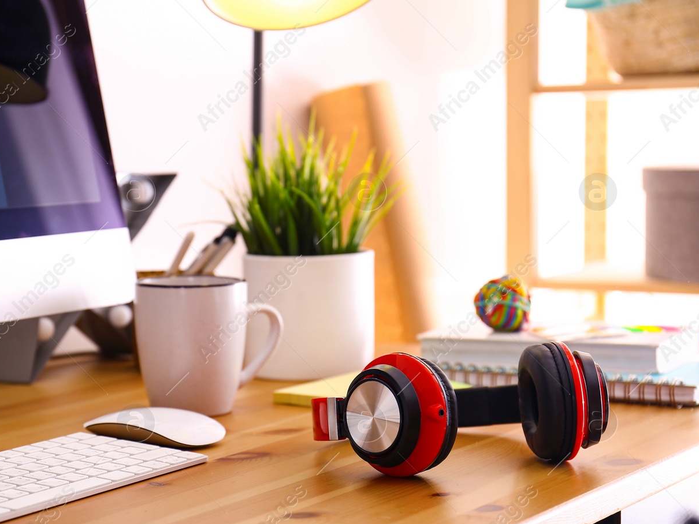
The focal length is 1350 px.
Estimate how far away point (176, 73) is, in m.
1.447
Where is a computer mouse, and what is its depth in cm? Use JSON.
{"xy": [159, 426], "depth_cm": 92.8}
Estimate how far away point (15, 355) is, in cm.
118.0
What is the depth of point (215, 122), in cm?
151.1
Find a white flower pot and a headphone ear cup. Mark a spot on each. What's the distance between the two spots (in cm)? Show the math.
White flower pot: pixel (314, 313), depth: about 116.5 cm
Headphone ear cup: pixel (547, 401), depth: about 86.1 cm
Offset across the image: about 14.5 cm
Depth offset = 116.5 - 86.1 = 30.4 cm
Total distance = sqrt(offset across the image^2 + depth offset^2) = sqrt(14.5^2 + 30.4^2) = 33.7 cm
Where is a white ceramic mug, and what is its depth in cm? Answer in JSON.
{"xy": [197, 341], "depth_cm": 102.0}
